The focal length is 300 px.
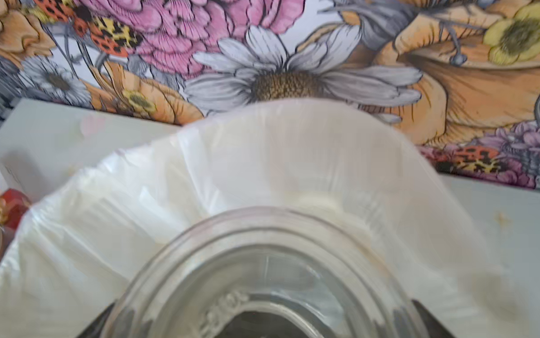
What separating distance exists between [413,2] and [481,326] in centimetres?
25.1

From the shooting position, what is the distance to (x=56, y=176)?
0.511 meters

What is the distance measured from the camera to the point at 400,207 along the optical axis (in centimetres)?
18.7

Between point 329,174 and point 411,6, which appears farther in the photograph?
point 411,6

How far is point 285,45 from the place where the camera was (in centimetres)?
35.1

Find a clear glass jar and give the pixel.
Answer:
[269,281]

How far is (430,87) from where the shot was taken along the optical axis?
0.361 metres

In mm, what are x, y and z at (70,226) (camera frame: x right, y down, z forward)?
(-122, 32, 184)

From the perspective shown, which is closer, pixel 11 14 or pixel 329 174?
pixel 329 174

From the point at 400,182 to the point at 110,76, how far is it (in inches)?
18.68

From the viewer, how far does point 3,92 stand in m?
0.596

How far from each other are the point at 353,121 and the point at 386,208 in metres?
0.059

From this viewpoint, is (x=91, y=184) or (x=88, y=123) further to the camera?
(x=88, y=123)

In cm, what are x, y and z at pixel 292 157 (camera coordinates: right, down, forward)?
(1.6, -0.8, 21.4)

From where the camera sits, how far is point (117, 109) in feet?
1.863

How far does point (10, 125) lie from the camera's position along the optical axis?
56.3 centimetres

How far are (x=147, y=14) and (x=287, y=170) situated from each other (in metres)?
0.274

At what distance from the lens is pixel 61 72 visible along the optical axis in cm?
49.6
